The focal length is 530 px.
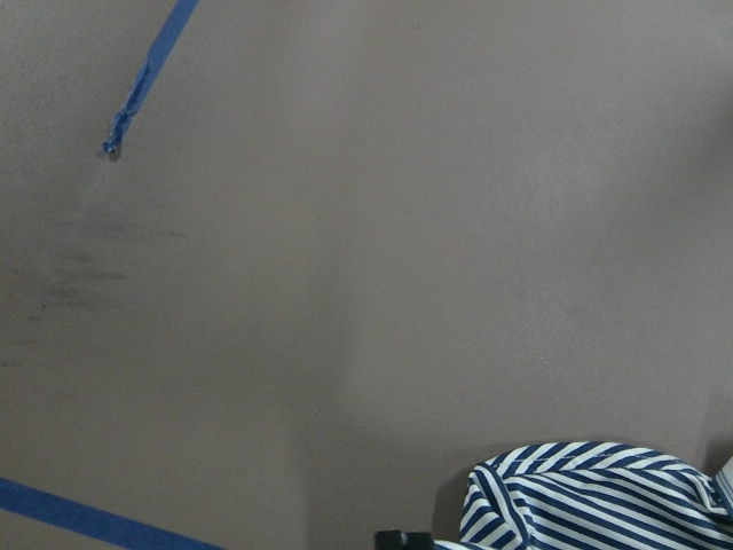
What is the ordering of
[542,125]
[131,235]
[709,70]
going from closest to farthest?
[131,235] → [542,125] → [709,70]

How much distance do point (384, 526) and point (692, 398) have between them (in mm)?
164

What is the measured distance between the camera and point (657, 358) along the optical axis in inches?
10.42

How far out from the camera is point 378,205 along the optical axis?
26.6 cm

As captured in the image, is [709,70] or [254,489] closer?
[254,489]

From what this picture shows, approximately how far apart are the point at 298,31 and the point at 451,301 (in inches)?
6.68

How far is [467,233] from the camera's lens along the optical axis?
0.269 m

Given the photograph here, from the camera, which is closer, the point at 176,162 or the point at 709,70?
the point at 176,162

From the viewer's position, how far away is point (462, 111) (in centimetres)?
29.2

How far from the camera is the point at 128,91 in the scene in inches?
10.38

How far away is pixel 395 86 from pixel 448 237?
9.1 cm

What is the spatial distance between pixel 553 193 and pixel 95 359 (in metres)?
0.236

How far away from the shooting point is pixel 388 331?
247 millimetres

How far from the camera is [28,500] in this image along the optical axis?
20.2 cm

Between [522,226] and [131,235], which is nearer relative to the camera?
[131,235]

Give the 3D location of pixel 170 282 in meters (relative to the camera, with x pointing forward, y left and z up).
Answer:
(0.238, 0.088, -0.002)

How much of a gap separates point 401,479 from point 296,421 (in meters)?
0.051

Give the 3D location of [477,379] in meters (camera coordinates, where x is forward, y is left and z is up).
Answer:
(0.246, -0.051, -0.047)

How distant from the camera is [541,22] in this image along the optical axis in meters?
0.322

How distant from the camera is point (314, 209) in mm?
260

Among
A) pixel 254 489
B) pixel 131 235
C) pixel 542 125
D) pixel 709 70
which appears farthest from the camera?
pixel 709 70

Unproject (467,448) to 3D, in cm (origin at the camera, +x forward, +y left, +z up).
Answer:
(23.6, -4.5, -7.5)

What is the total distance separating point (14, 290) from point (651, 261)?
30.6cm
